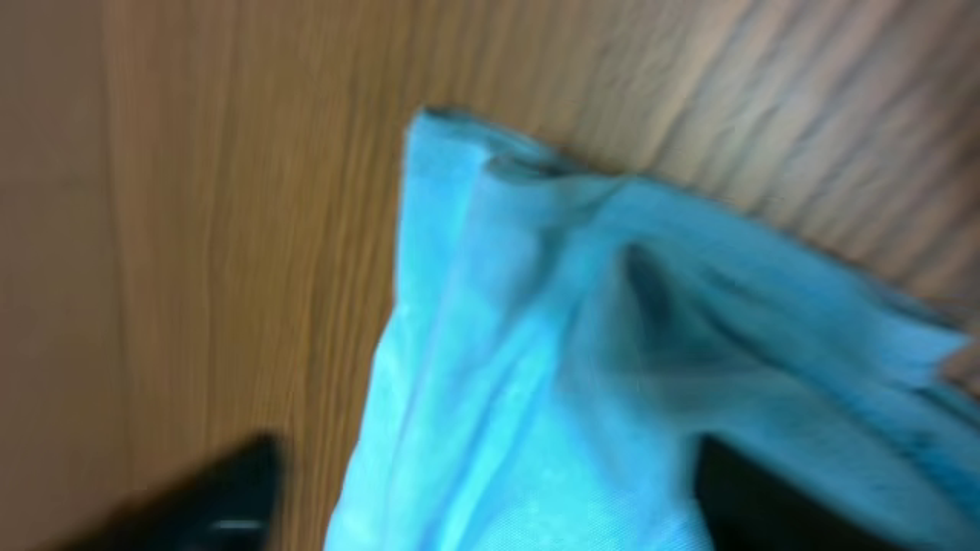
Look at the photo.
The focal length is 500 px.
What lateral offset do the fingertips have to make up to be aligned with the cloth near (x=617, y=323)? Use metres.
right: 0.037 metres
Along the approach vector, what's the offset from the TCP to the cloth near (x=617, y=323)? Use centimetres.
5.0 centimetres
